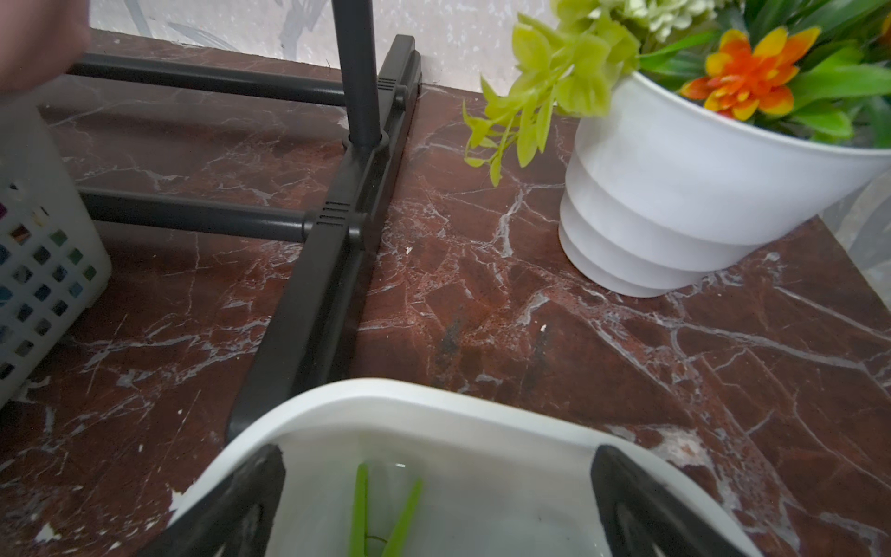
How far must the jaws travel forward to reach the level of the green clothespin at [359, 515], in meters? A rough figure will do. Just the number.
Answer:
0.01
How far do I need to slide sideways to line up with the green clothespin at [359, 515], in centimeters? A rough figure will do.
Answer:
left 3
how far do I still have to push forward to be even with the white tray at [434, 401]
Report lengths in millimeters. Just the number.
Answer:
13
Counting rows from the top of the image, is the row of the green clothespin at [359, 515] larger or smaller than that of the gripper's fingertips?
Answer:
larger
